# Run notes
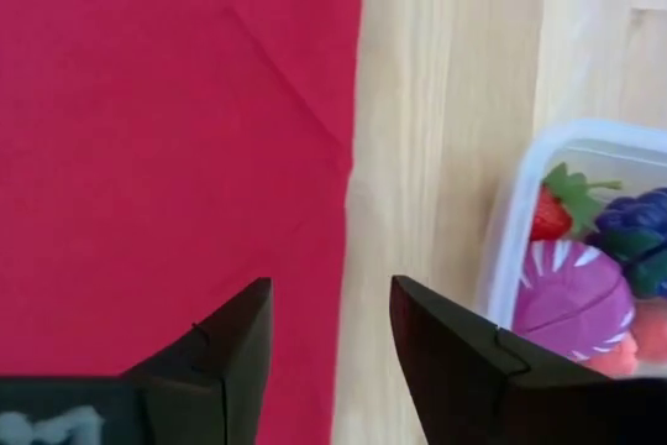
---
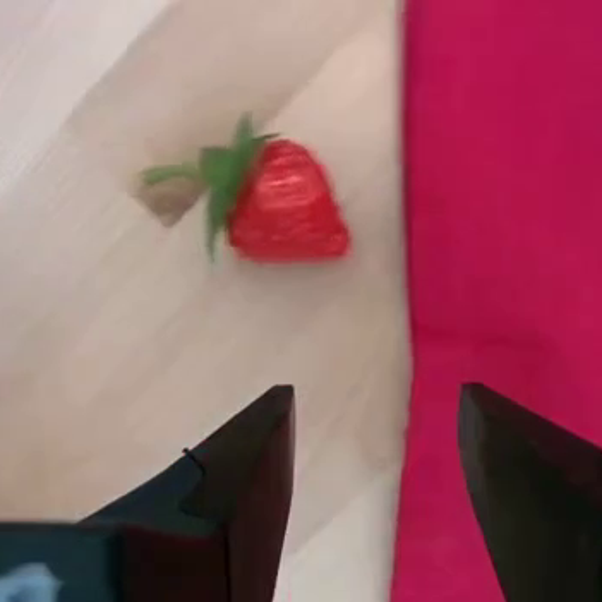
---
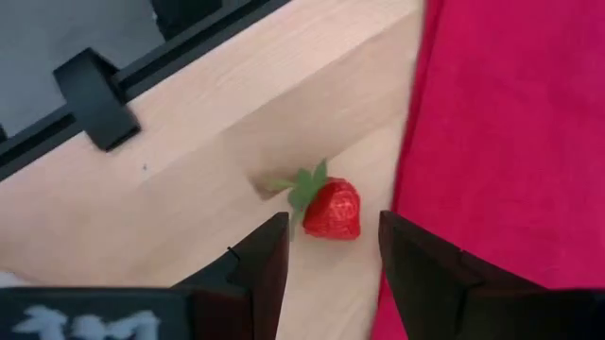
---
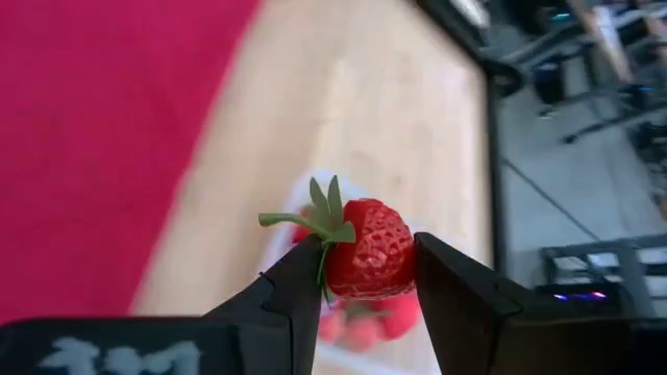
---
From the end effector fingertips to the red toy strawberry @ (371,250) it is 0.7 inches.
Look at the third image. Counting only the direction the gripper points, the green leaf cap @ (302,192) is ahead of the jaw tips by 1.5 inches.
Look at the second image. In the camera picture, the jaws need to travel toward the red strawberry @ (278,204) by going up.
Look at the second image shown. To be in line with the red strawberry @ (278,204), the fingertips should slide 0.8 inches to the left.
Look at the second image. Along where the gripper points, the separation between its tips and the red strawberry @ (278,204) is 1.4 inches.
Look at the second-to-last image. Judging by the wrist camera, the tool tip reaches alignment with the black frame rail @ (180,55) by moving up.
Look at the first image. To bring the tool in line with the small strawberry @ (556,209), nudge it right.
